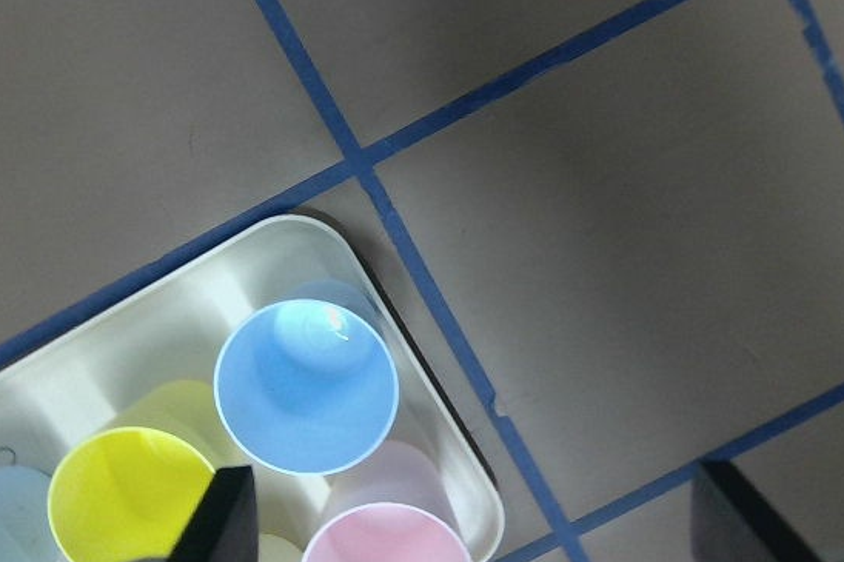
3.3 cm: is the IKEA cup at x=305, y=373 wider than that? Reply YES or NO.
YES
